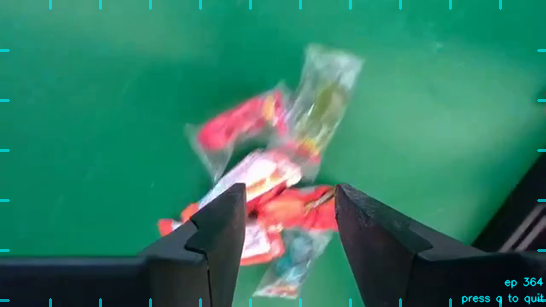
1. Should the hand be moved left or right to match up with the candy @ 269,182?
left
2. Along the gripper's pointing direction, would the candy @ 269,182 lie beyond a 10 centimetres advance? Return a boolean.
false
